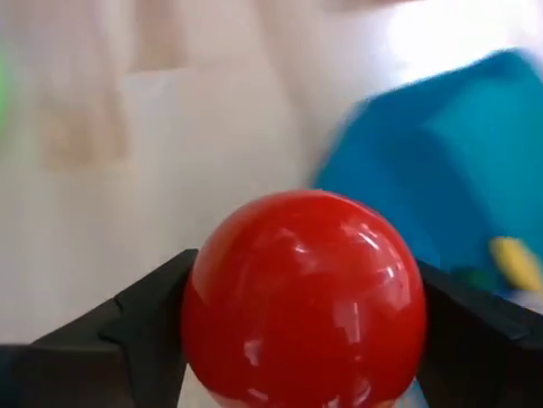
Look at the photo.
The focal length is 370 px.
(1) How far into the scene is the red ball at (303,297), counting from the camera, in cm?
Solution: About 6.7 cm
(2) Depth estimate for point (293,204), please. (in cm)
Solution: About 7.6 cm
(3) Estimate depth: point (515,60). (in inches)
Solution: About 7.5 in
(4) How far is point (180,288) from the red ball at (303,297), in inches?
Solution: About 1.2 in
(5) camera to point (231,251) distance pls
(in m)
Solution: About 0.072 m
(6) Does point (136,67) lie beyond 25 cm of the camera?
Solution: No
